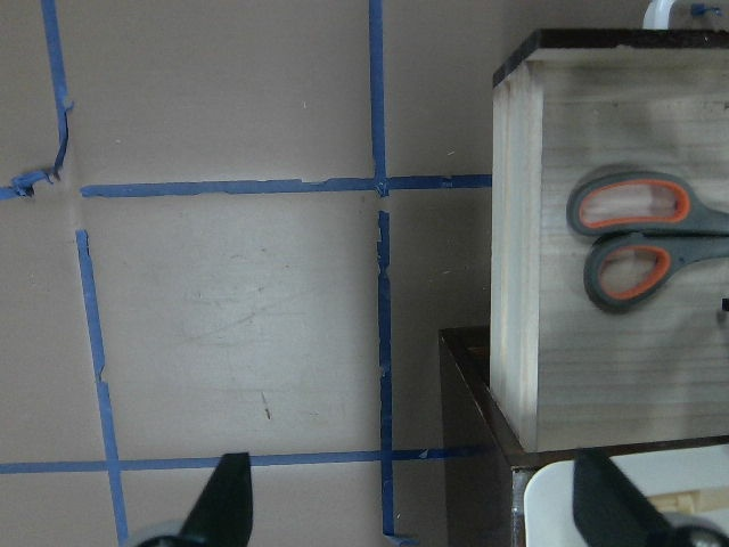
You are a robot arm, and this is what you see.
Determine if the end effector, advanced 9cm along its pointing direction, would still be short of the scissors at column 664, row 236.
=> yes
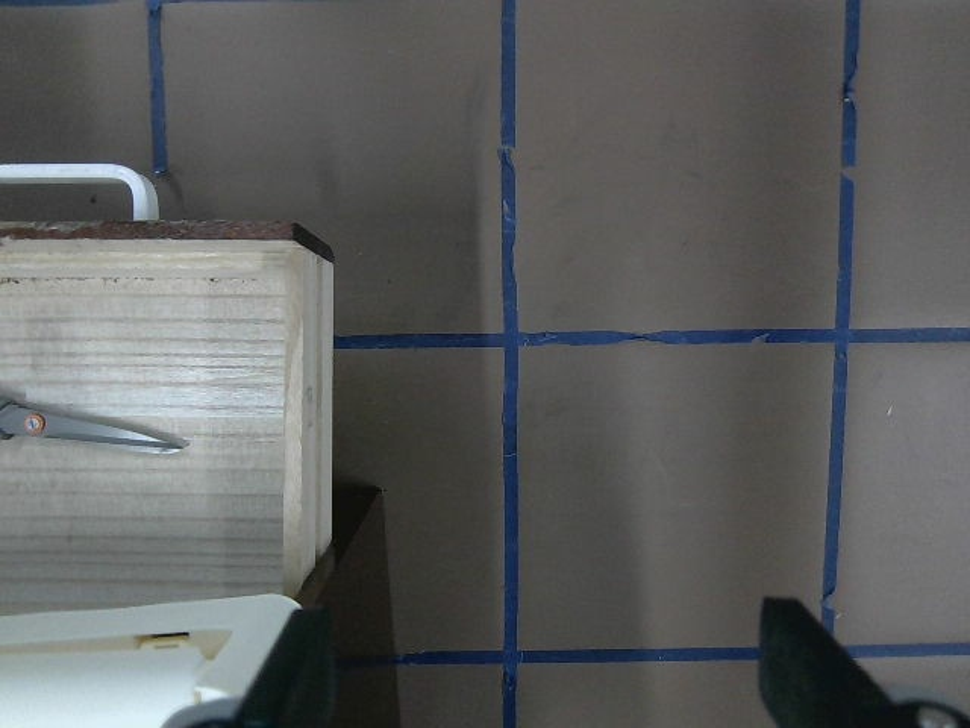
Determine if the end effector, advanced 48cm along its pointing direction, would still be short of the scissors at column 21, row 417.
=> no
